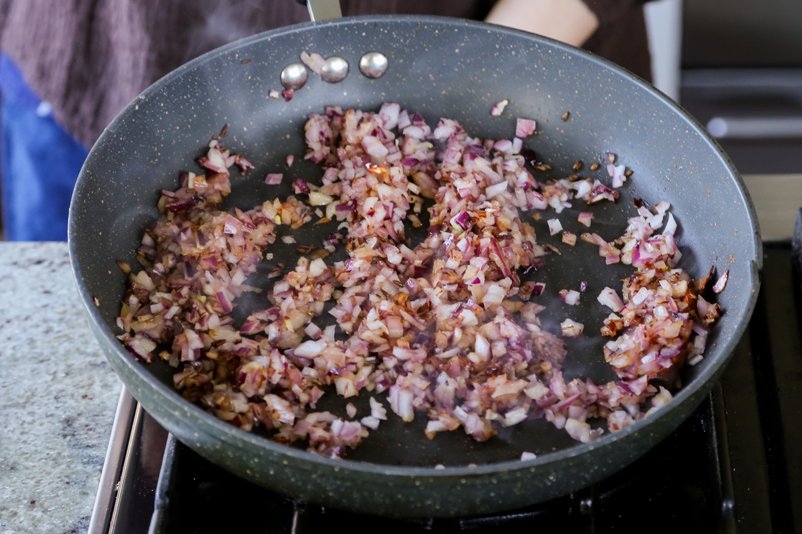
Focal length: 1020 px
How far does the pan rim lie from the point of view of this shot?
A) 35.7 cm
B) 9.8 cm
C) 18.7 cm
A) 35.7 cm
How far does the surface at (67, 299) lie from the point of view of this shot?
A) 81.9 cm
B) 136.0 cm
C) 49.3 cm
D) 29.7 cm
C) 49.3 cm
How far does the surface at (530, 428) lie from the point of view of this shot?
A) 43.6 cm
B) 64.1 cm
A) 43.6 cm
